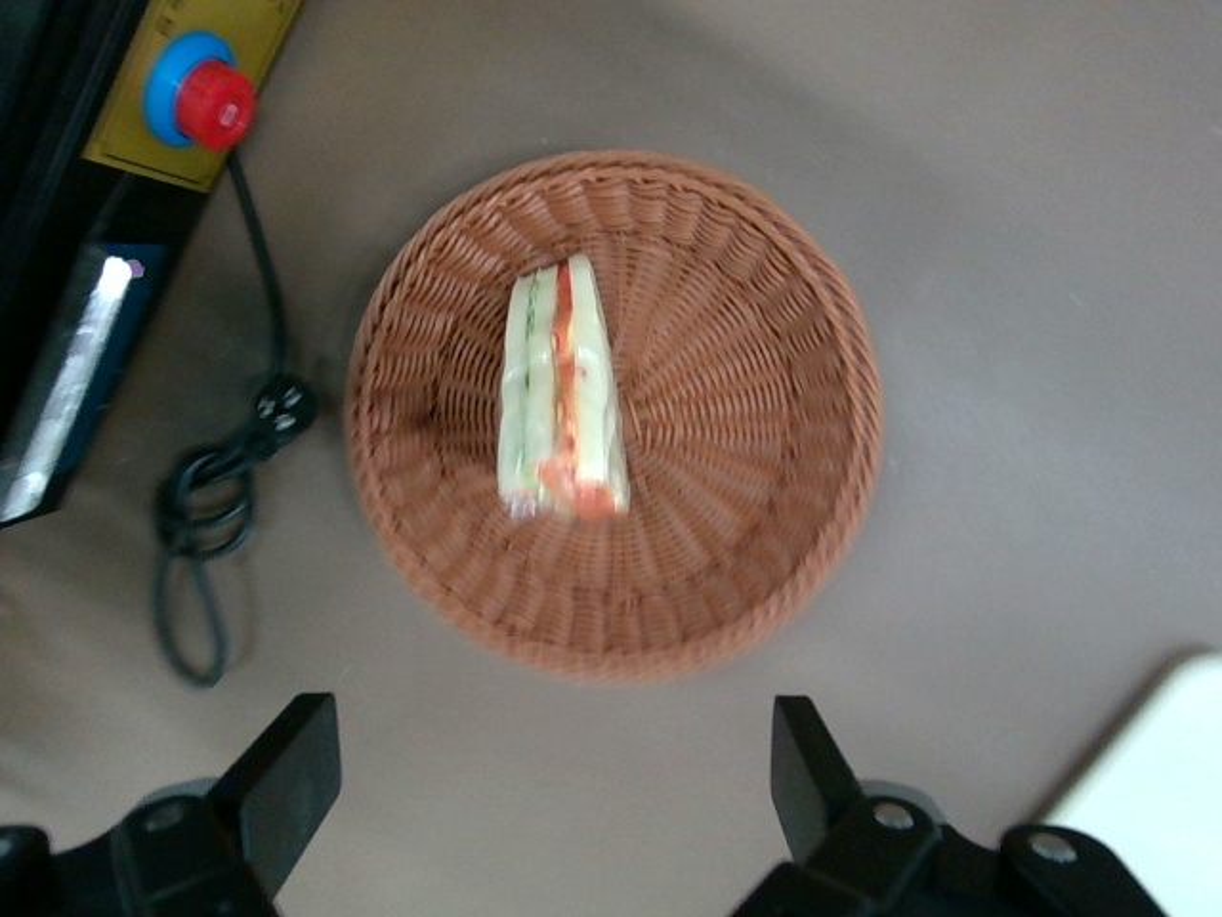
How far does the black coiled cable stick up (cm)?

2.5 centimeters

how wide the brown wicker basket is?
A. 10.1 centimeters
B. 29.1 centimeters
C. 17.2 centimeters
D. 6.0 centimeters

B

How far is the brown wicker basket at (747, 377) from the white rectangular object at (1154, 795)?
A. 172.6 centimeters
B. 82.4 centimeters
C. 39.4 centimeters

C

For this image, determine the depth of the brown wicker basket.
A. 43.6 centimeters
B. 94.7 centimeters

A

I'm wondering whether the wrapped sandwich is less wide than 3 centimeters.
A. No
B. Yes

A

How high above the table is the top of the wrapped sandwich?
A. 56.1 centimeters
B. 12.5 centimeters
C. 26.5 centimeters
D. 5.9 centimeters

B

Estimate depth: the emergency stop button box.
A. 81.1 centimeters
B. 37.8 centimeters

B

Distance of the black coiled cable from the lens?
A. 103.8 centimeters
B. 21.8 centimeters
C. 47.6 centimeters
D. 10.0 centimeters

C

